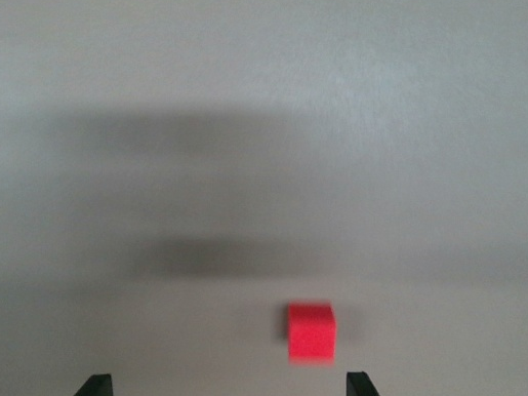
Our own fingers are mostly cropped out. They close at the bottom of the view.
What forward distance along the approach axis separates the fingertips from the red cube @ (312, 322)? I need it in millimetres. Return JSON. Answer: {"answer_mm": 135}
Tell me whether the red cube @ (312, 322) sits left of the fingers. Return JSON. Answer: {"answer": false}
